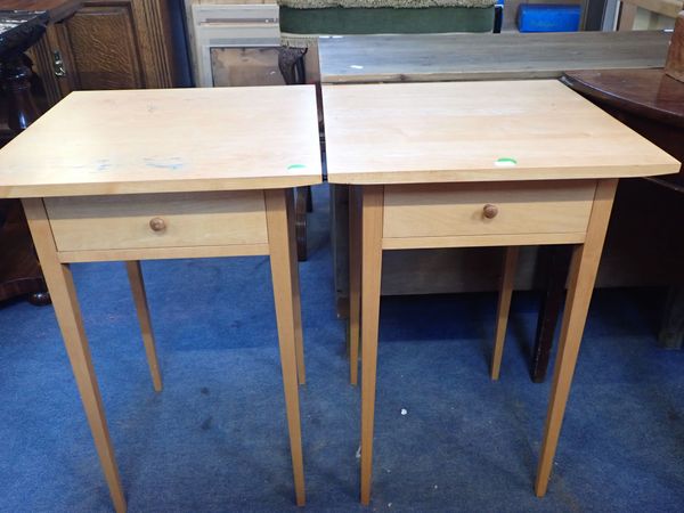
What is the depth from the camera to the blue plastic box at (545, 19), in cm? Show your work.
Edges: (517, 18), (581, 18)
True size parallel to the image plane ≈ 33.9 cm
Size in the image = 581 - 517 = 64 px
Focal length ≈ 580 px
Distance from the camera = focal length · true size / size in the image = 580 · 33.9 / 64 = 307.2 cm
